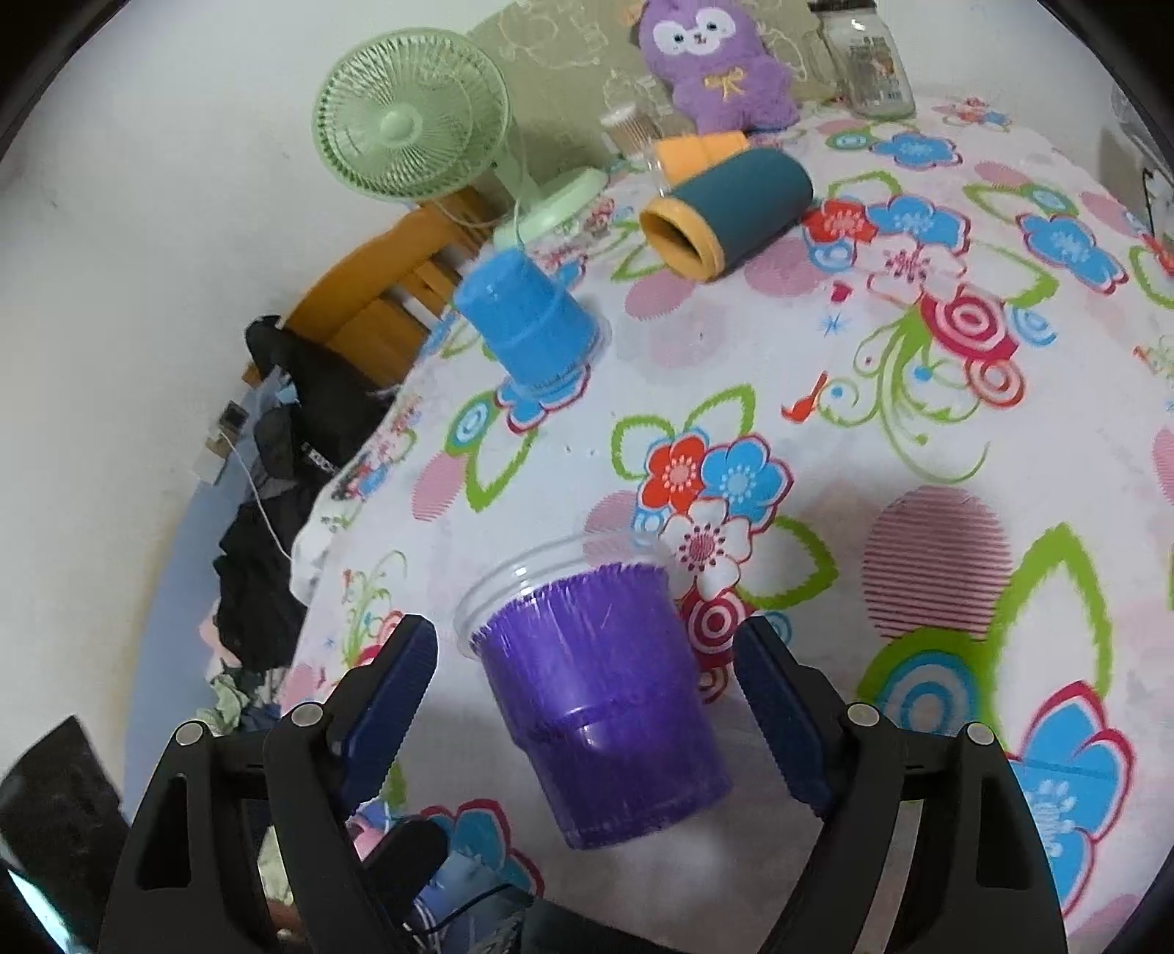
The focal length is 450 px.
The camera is 15.7 centimeters above the work surface.
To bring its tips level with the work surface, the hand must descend 4.7 centimeters.
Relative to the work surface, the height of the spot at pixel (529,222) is 1.7 centimeters.
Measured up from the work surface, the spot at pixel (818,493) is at 0.0 centimeters.
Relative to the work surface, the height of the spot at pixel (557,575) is 6.9 centimeters.
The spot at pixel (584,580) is 6.6 centimeters above the work surface.
